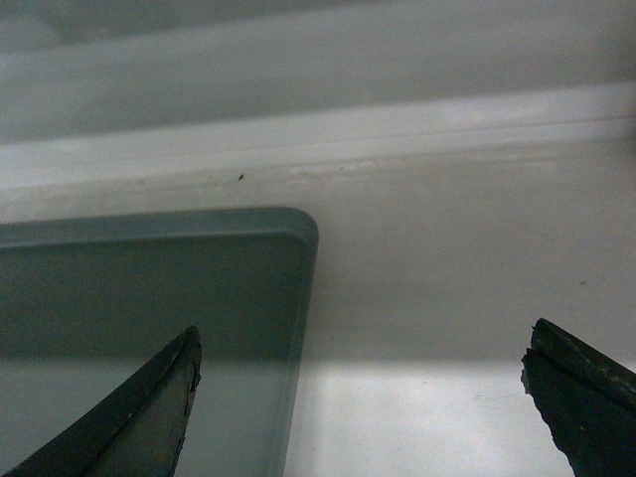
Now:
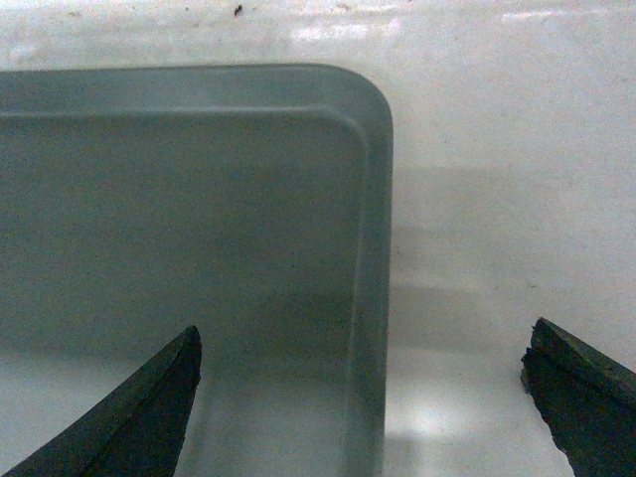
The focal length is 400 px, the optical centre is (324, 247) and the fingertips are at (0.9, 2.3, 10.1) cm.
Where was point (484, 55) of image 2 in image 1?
[380, 196]
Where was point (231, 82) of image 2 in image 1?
[231, 218]
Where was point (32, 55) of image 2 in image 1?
[114, 206]
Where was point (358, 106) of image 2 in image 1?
[302, 227]
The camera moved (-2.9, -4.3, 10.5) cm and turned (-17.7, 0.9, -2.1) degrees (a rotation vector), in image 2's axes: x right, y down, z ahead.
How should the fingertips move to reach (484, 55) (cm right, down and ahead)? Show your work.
Match in image 1: (380, 196)
Lens distortion: small
With the camera's turn undone = (380, 196) rotated by (17.7, -0.9, 2.1) degrees = (383, 63)
Shift in x = 383 − 484 = -101 px
Pixels from centre = 383 − 324 = 59 px
Depth = (focal length × move right − pixels from centre × move ahead) ÷ shift = (400 × (-2.9) − 59 × 10.5) ÷ (-101) = (-1160 − 619.5) ÷ (-101) = -1779.5 ÷ (-101) = 17.6 cm
Right of the camera ≈ 7.1 cm
Down from the camera ≈ -8.6 cm
Offset = (right, down, depth) − fingertips = (7.1, -8.6, 17.6) − (0.9, 2.3, 10.1) = (6.2, -10.9, 7.5) cm
If I closed now, would that point be between the fingertips? no
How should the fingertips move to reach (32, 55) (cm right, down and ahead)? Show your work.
Match in image 1: (114, 206)
Lens distortion: small
With the camera's turn undone = (114, 206) rotated by (17.7, -0.9, 2.1) degrees = (91, 63)
Shift in x = 91 − 32 = 59 px
Pixels from centre = 91 − 324 = -233 px
Depth = (focal length × move right − pixels from centre × move ahead) ÷ shift = (400 × (-2.9) − (-233) × 10.5) ÷ 59 = (-1160 − (-2446.5)) ÷ 59 = 1286.5 ÷ 59 = 21.8 cm
Right of the camera = (x − centre x) × depth ÷ focal length = (32 − 324) × 21.8 ÷ 400 = -15.9 cm
Down from the camera = (y − centre y) × depth ÷ focal length = (55 − 247) × 21.8 ÷ 400 = -10.5 cm
Offset = (right, down, depth) − fingertips = (-15.9, -10.5, 21.8) − (0.9, 2.3, 10.1) = (-16.8, -12.8, 11.7) cm
If I closed now, would that point be between the fingertips? no
